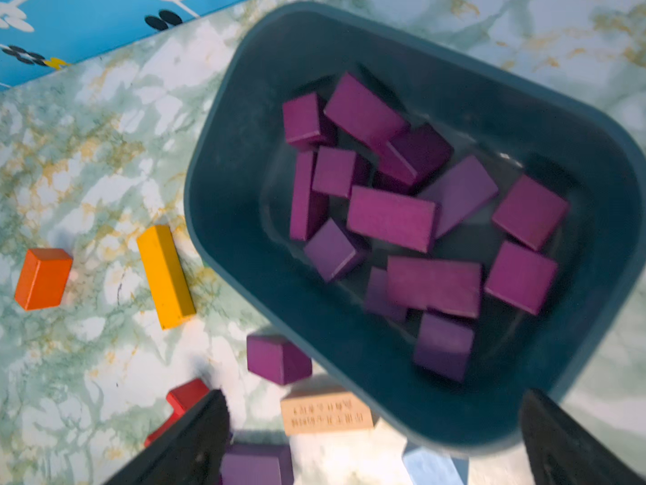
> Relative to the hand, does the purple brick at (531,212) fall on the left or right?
Right.
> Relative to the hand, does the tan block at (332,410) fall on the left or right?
Left.
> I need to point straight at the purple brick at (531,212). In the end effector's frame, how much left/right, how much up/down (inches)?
The gripper should go 3.4 in to the right and 1.0 in up.
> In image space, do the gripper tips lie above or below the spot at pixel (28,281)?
The gripper tips appear below the spot at pixel (28,281) in the picture.
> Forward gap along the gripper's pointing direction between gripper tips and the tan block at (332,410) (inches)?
The tan block at (332,410): 3.0 in.
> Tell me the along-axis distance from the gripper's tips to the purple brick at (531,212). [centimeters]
The purple brick at (531,212): 8.8 cm.
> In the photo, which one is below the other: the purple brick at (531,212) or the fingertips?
The fingertips appear below the purple brick at (531,212) in the photo.
